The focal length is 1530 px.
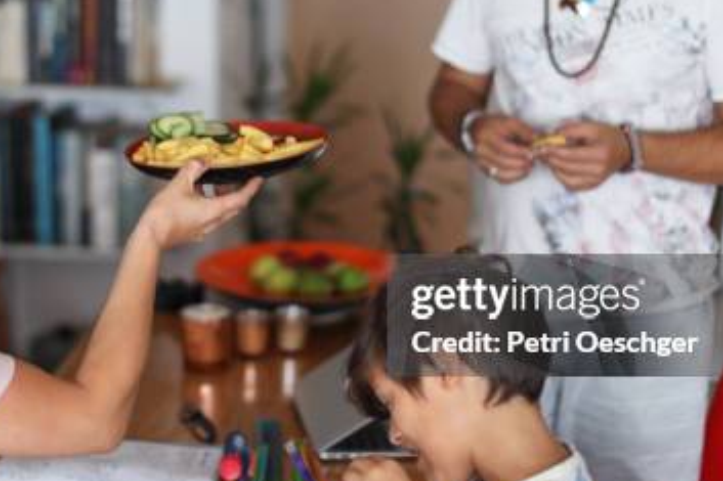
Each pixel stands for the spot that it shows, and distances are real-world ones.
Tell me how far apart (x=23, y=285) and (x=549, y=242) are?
243cm

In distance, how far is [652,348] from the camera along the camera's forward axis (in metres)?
2.12

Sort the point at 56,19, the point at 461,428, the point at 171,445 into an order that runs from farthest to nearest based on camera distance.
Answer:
1. the point at 56,19
2. the point at 171,445
3. the point at 461,428

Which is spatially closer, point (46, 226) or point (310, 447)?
point (310, 447)

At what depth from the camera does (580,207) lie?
2.17 metres

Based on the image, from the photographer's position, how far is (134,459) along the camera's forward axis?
6.47ft

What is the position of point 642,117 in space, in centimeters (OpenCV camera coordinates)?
(39, -17, 215)

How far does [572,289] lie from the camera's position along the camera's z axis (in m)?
2.05

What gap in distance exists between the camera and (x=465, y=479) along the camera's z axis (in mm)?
1547

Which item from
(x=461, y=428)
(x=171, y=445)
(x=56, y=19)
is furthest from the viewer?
(x=56, y=19)

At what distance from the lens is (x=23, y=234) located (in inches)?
161

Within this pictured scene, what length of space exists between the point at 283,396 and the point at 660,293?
1.81 ft

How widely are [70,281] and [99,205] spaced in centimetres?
36

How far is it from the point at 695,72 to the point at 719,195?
261 mm

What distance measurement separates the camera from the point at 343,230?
512 cm

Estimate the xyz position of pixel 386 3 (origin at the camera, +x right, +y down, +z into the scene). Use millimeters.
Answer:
(82, -788, 5062)

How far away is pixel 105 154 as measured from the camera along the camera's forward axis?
3970 millimetres

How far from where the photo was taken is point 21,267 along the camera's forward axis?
4.26 metres

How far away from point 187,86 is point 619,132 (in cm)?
209

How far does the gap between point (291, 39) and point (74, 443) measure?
367 cm

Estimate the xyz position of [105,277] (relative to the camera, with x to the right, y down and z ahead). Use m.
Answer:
(-0.72, 0.10, 4.28)

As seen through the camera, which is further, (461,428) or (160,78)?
(160,78)
